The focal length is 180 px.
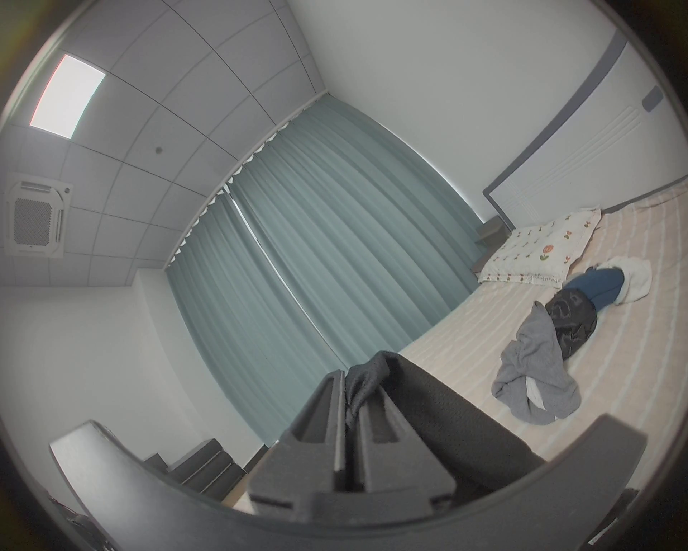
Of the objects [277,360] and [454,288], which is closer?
[454,288]

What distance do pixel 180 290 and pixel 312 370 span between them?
84.22 inches

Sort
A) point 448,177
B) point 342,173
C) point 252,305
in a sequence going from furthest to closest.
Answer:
1. point 252,305
2. point 342,173
3. point 448,177

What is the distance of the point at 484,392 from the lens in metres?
0.38

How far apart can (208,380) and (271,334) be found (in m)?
1.22

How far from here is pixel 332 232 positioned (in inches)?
62.80

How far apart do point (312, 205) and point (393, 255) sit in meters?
0.86

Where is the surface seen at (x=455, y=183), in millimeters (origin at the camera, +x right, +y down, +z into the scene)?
(933, -768, 1304)

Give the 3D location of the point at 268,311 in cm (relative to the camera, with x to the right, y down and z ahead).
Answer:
(-72.8, 34.6, 171.5)

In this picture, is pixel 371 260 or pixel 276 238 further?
pixel 276 238

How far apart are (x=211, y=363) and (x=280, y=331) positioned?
1210mm

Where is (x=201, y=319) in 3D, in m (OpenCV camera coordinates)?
(-1.762, 0.545, 1.932)

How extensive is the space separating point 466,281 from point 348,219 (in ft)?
3.69

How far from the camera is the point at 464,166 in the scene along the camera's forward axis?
1060 mm

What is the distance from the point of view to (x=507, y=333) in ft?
1.65

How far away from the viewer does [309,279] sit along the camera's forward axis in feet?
5.35

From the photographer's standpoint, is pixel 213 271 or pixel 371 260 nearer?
pixel 371 260

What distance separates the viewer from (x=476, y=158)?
35.49 inches

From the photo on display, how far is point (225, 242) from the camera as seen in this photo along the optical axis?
185.8 centimetres

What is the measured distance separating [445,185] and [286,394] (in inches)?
98.42

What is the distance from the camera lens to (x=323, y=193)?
63.82 inches

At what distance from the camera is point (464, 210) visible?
53.41 inches

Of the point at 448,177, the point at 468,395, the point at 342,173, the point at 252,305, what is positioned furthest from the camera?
the point at 252,305
